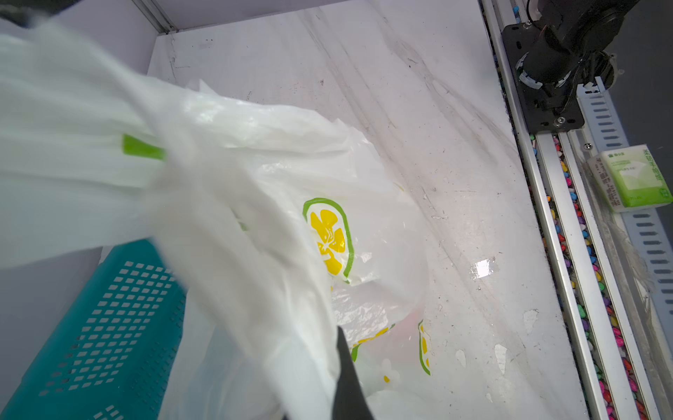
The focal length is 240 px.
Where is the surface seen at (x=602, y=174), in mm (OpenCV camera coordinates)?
(365, -41, 317)

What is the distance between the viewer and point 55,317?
0.37m

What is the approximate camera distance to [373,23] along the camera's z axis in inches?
18.83

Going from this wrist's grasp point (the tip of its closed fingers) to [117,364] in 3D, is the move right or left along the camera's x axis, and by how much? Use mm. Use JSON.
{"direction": "left", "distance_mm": 304}

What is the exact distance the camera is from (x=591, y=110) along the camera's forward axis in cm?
35.3

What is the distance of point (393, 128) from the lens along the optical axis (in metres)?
0.40

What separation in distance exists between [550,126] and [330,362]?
46.1cm

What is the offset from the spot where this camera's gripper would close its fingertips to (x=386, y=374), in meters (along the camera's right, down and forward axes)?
(0.074, 0.152, 0.211)

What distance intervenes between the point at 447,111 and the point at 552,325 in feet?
1.03

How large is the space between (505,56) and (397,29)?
0.20 metres

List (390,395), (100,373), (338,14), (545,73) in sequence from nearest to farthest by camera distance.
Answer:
(390,395) → (100,373) → (545,73) → (338,14)

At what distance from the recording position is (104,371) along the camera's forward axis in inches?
12.87

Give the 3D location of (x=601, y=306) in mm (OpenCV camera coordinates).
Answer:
(337, 116, 293)

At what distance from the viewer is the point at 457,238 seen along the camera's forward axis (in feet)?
1.11

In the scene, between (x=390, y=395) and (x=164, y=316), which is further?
(x=164, y=316)

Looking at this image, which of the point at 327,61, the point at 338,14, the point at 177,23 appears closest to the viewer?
the point at 327,61

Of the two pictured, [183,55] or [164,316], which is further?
[183,55]

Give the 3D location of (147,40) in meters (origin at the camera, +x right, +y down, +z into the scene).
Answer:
(-0.439, -0.375, 0.565)

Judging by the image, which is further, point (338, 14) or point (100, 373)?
point (338, 14)

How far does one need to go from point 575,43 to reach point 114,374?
0.73 meters

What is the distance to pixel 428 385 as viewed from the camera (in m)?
0.30

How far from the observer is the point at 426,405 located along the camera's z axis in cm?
29.1

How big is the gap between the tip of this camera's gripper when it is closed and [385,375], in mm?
271

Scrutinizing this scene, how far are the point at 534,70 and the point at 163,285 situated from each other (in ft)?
2.10

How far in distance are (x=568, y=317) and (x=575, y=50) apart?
31.4 cm

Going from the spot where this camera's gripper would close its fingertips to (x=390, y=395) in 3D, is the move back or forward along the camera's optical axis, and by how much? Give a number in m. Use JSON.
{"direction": "forward", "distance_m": 0.203}

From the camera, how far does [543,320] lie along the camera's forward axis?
0.30 metres
